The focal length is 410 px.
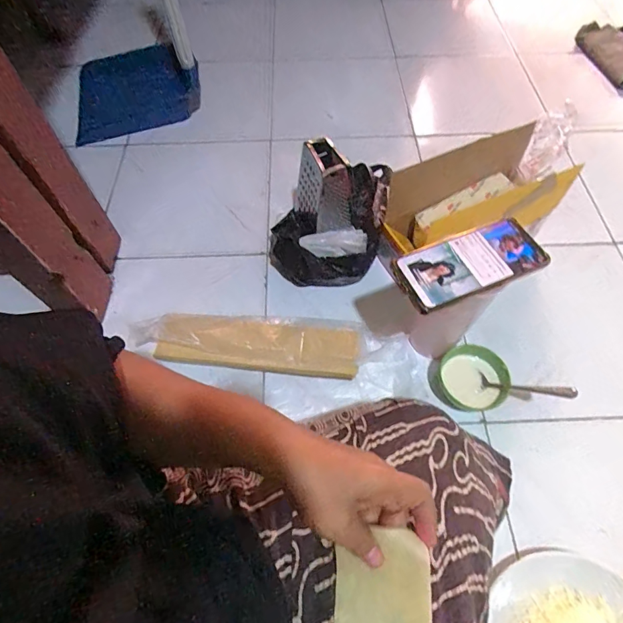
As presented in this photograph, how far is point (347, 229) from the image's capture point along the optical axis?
676 millimetres

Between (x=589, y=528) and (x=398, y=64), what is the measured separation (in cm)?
100.5

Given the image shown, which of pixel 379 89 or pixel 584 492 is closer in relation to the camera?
pixel 584 492

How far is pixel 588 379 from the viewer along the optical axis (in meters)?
0.60

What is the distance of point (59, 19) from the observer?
30.63 inches

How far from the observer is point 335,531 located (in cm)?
27.1

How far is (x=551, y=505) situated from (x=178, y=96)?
105.0 centimetres

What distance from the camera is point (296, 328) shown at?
601mm

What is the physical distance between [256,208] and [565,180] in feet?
2.00

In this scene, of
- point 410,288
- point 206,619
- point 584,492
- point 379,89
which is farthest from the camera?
point 379,89

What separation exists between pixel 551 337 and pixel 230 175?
73.2 cm

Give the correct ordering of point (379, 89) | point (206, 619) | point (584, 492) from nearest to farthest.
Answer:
point (206, 619) → point (584, 492) → point (379, 89)

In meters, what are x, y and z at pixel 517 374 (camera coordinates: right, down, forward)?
(0.300, 0.091, 0.602)

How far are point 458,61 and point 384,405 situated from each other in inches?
37.65

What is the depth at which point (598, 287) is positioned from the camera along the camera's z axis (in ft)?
2.20

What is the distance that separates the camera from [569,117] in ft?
2.09

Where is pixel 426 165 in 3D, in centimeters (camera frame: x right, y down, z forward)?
(16.7, -21.2, 60.2)

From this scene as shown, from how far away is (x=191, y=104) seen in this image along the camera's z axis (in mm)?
962

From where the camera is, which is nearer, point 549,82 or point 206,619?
point 206,619

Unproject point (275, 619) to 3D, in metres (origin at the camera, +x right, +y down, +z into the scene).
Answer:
(-0.027, 0.230, 0.309)

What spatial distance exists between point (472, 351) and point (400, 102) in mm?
600

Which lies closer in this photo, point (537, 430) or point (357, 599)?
point (357, 599)

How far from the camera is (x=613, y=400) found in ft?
1.91
